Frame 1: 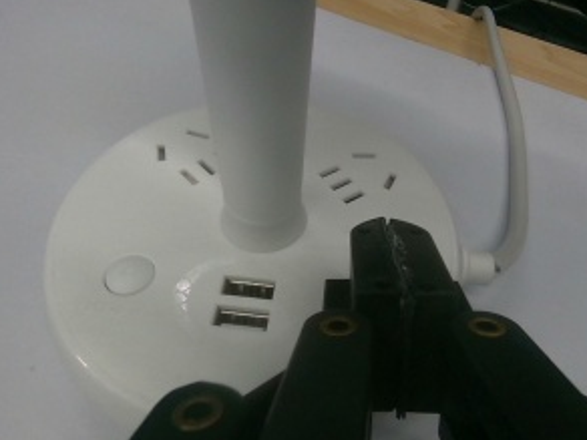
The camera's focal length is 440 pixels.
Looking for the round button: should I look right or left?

Left

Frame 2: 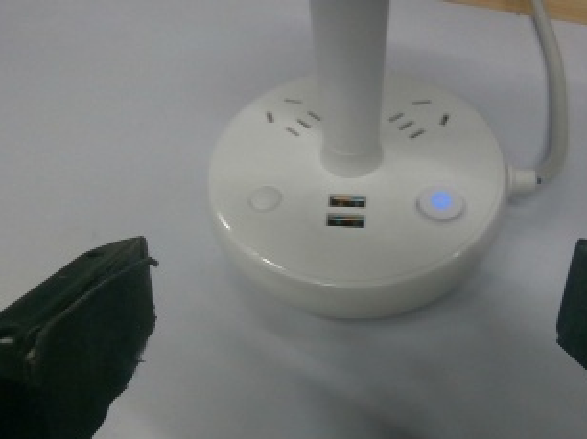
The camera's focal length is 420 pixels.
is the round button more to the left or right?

Right

